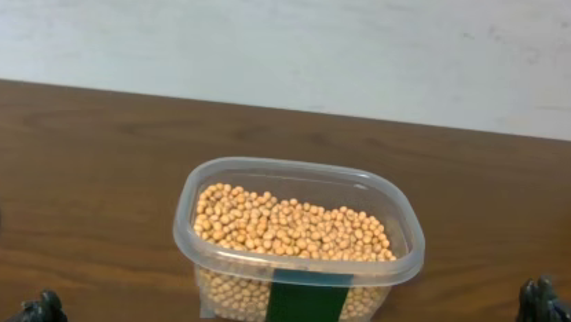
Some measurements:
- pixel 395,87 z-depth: 61.1 centimetres
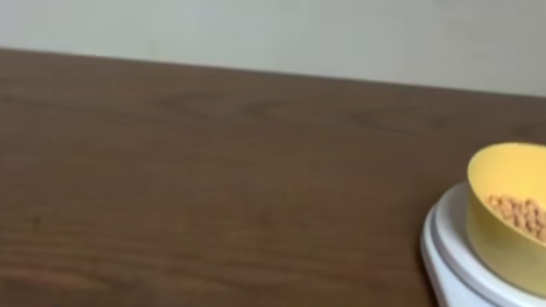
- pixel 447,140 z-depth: 51.4 centimetres
